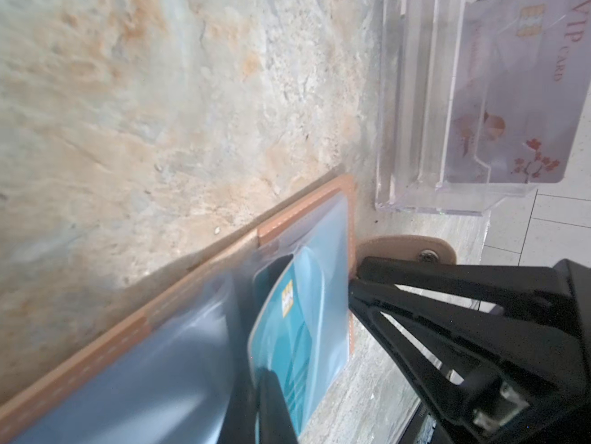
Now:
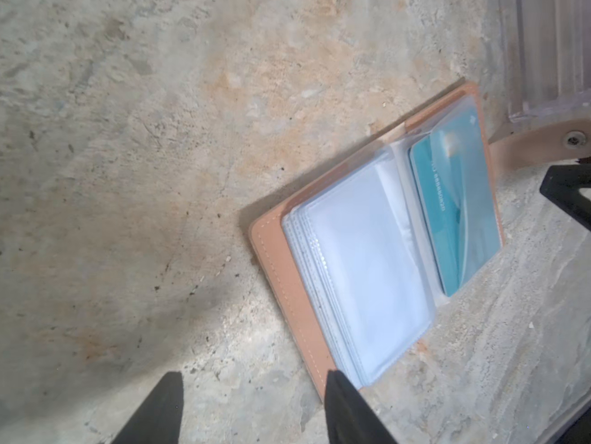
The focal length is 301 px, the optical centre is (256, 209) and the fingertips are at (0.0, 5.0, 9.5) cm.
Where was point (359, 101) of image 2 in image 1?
[169, 236]
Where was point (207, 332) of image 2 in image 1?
out of view
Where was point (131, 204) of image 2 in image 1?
out of view
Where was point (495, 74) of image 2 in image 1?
[367, 160]
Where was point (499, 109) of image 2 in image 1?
[366, 198]
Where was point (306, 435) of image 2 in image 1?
out of view
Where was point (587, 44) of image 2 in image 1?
[451, 138]
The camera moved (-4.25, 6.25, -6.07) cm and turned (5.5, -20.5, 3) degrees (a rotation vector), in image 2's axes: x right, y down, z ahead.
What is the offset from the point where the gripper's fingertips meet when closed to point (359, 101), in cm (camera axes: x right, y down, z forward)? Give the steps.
Same point in image 1: (169, 236)
Lens distortion: small
With the camera's turn undone = (169, 236) rotated by (-5.5, 20.5, -3) degrees = (281, 266)
Parallax in y = 266 - 101 = 165 px
Pixels from centre = 266 - 209 = 57 px
Depth = (focal length * move down - pixels from centre * move ahead) / parallax = (301 * 6.25 - 57 * (-6.07)) / 165 = (1881.25 - (-345.99)) / 165 = 2227.24 / 165 = 13.5 cm
Right of the camera ~ 4.7 cm
Down from the camera ~ -4.6 cm
From the fingertips = (right, down, depth) - fingertips = (4.7, -4.6, 13.5) - (0.0, 5.0, 9.5) = (4.7, -9.6, 4.0) cm
Between the fingers? no
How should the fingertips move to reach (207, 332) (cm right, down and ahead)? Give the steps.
Same point in image 1: out of view, so can't triangulate
Depth by eye ~ 12.1 cm
Right of the camera ~ -1.9 cm
Down from the camera ~ 4.6 cm
From the fingertips = (right, down, depth) - fingertips = (-1.9, 4.6, 12.1) - (0.0, 5.0, 9.5) = (-1.9, -0.4, 2.6) cm
Between the fingers? no
